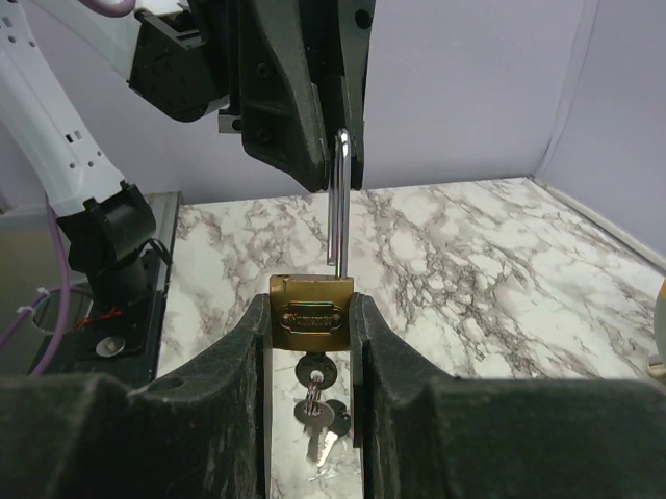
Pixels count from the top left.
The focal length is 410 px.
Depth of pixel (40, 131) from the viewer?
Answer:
About 380 mm.
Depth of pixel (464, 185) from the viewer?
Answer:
About 826 mm.
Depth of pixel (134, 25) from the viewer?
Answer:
About 278 mm.
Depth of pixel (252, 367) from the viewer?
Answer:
About 88 mm.
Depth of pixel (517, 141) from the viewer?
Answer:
About 849 mm.
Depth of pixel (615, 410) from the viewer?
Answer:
About 33 mm.
